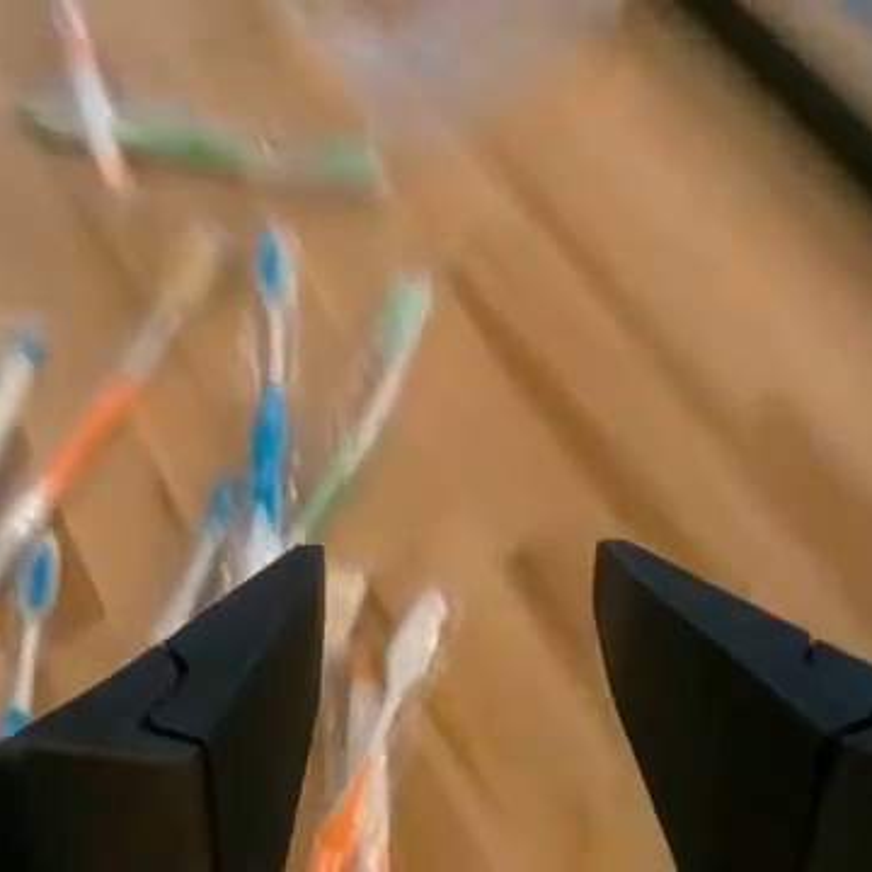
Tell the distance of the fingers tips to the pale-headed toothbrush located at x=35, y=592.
24.3 cm
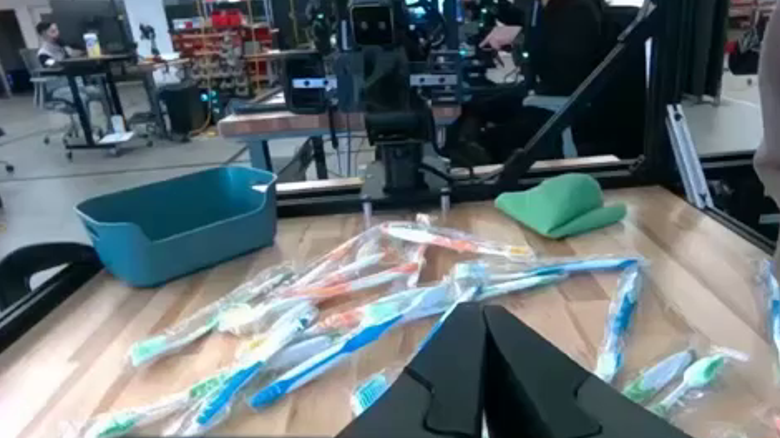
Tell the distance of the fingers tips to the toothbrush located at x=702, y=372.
31.0 cm
